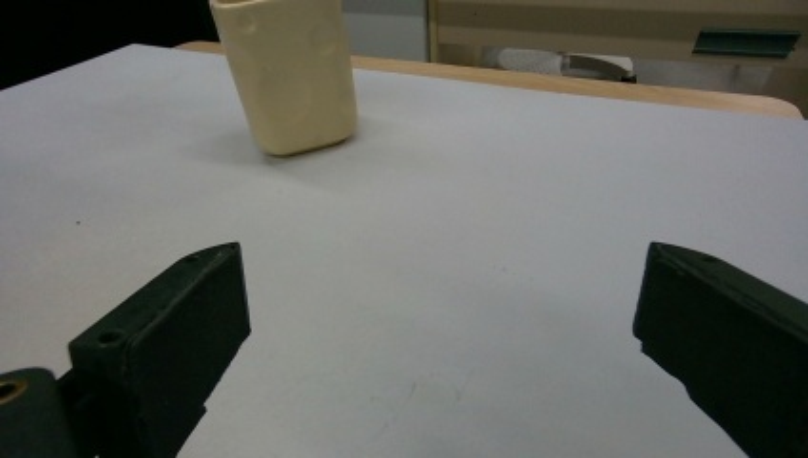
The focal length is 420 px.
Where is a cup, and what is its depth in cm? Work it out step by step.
Pixel: (281, 35)
Edges: (235, 80), (349, 60)
Size in pixels = √((349 - 235)² + (80 - 60)²) = 116 px
True size ≈ 7.8 cm
Distance = focal length · true size / size in pixels = 420 · 7.8 / 116 = 28.2 cm
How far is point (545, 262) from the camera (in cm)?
21.7
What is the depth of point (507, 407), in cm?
16.0
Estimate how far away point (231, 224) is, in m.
0.262
